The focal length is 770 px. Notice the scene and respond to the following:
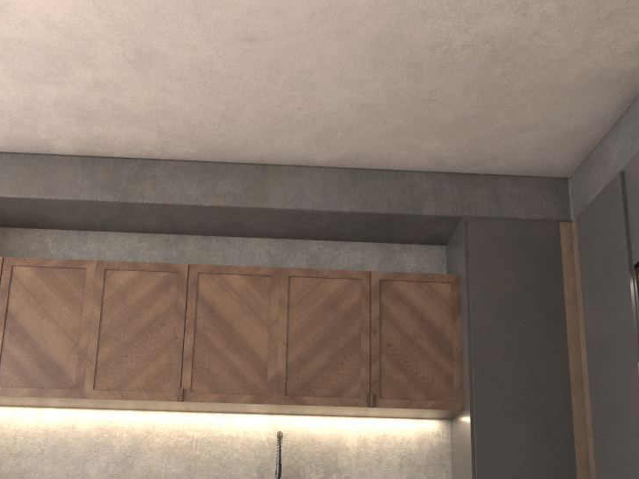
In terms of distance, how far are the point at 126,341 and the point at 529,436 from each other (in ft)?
8.00

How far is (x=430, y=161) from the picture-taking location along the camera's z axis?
4.86 meters

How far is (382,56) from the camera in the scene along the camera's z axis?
3.89 metres

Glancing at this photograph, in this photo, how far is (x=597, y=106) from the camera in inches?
168

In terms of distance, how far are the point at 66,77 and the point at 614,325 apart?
3.18 metres

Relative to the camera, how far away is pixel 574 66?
12.9 ft

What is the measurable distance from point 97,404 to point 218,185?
5.06 ft

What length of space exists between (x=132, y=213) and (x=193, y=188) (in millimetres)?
445

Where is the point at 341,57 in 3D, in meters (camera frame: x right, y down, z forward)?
(0.11, -0.88, 3.90)

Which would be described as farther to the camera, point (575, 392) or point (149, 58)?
point (575, 392)

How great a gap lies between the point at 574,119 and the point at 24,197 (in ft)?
10.7

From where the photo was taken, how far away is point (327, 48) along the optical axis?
3.83 metres

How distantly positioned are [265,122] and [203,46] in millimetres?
727

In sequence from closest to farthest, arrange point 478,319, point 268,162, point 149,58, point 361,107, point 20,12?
point 20,12 < point 149,58 < point 361,107 < point 478,319 < point 268,162

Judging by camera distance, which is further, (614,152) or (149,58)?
(614,152)

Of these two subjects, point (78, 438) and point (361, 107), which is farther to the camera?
point (78, 438)

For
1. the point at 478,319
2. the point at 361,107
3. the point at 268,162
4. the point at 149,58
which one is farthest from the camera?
the point at 268,162

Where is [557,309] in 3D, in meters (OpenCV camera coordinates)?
(1.44, 0.43, 4.66)

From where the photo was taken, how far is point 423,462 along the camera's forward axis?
4753mm

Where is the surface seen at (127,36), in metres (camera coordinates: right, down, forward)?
(-0.91, -0.95, 3.77)

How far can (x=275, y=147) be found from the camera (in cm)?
473

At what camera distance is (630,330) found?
156 inches

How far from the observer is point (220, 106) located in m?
4.32
